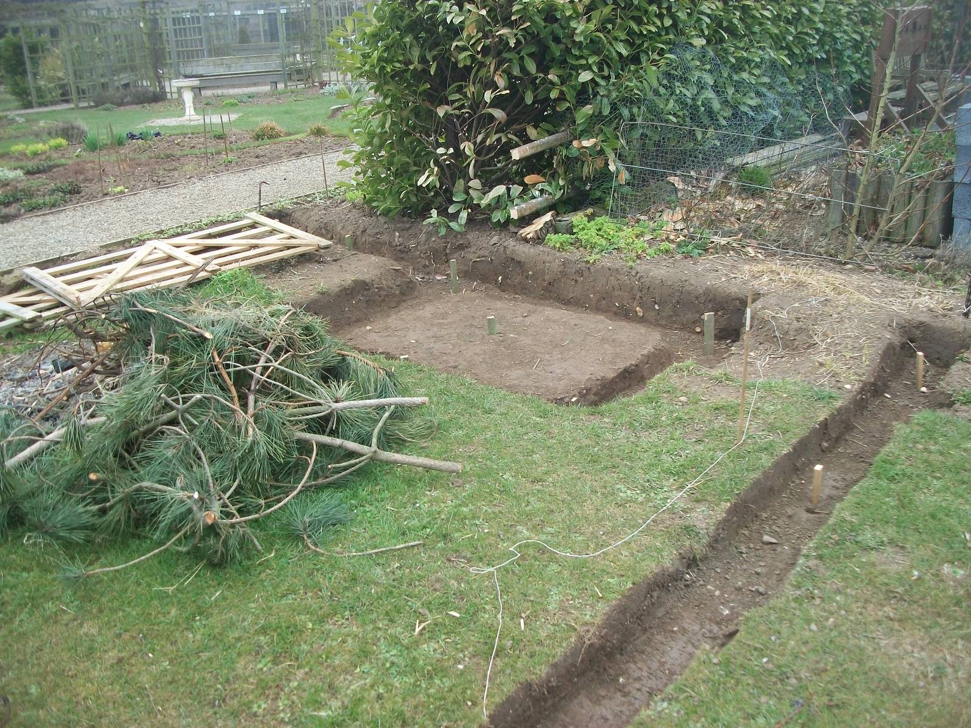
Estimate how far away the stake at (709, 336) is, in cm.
489.1
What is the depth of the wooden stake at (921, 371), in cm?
421.2
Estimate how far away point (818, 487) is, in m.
3.19
